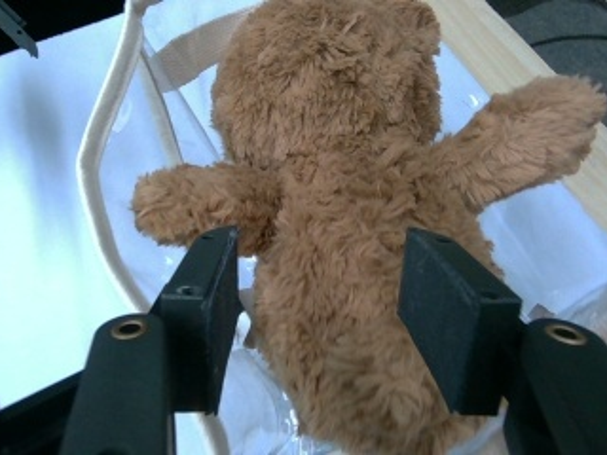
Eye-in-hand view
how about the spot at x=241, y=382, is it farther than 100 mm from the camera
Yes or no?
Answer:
yes
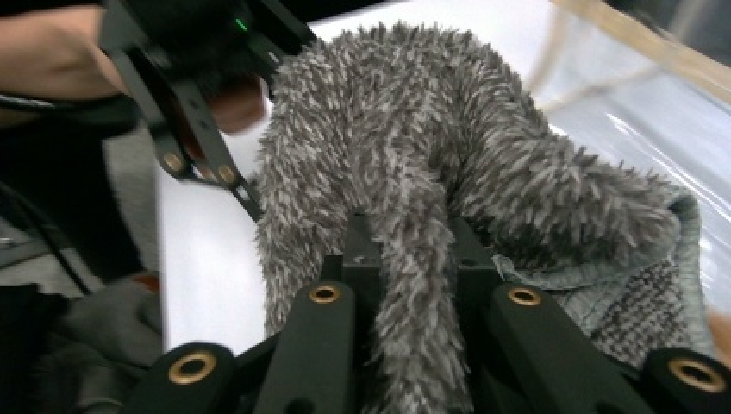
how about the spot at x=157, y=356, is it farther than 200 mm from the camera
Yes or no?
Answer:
yes
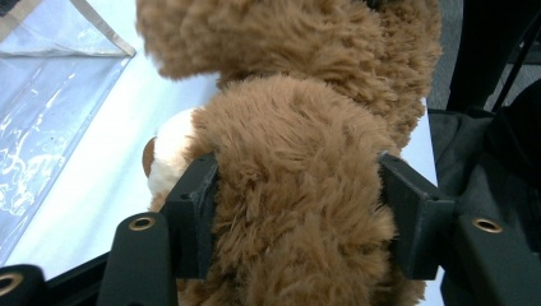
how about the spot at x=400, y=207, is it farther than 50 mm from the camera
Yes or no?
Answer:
yes
